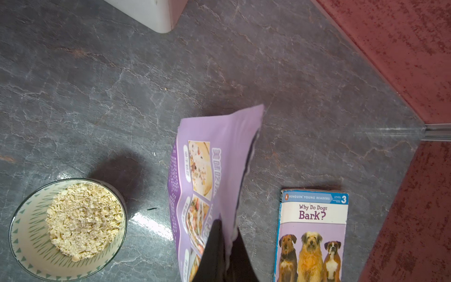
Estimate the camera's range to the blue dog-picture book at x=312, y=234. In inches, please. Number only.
13.1

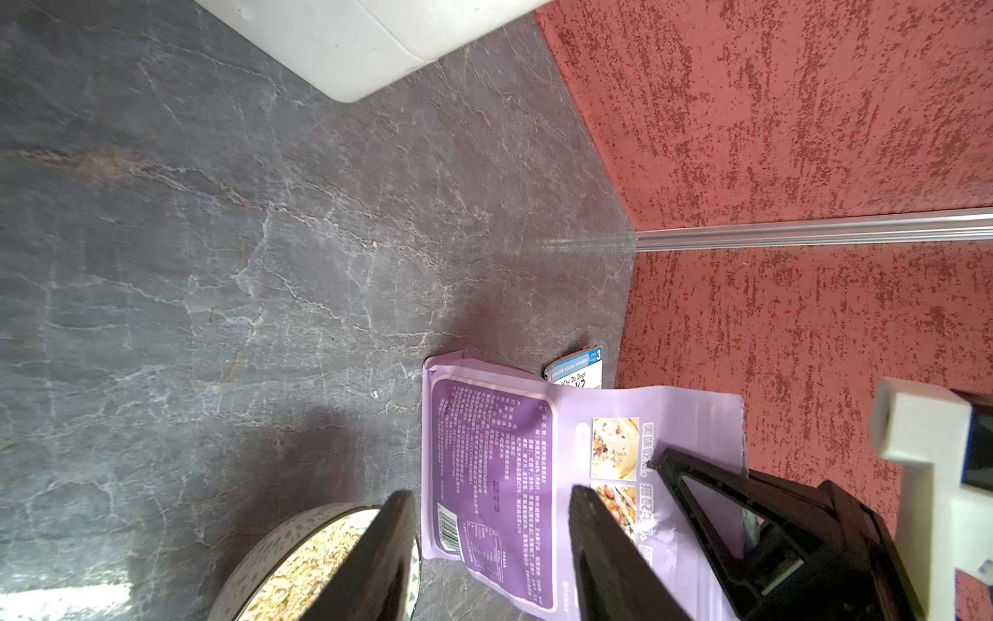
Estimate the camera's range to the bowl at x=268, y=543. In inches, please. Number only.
6.7

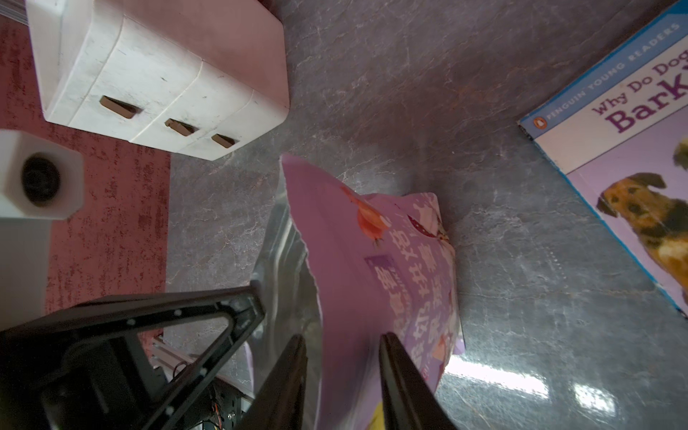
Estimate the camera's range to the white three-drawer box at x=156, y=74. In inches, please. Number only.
11.7

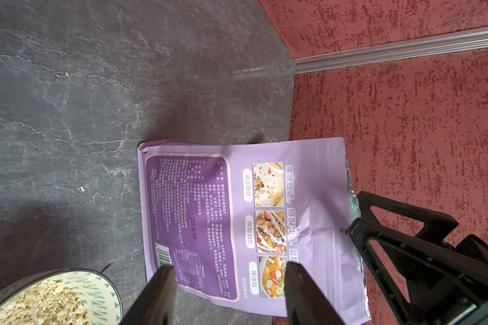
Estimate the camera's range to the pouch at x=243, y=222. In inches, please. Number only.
9.5

